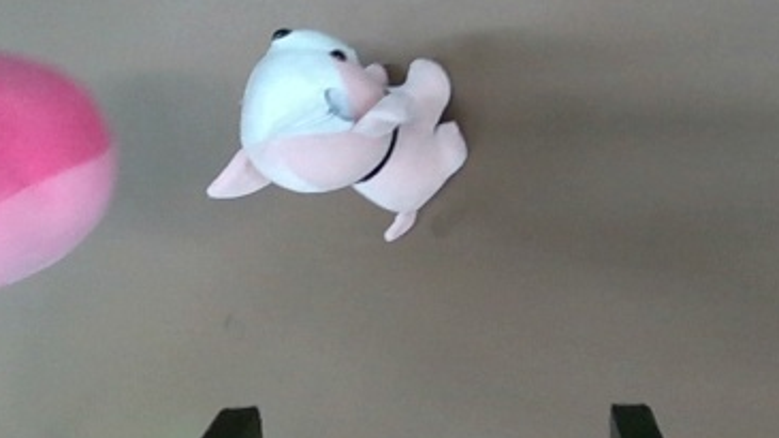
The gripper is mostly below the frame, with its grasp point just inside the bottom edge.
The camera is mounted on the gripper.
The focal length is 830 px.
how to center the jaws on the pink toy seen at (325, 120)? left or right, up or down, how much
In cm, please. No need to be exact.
left by 9 centimetres; up by 3 centimetres
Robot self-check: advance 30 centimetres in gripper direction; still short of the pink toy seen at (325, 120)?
yes
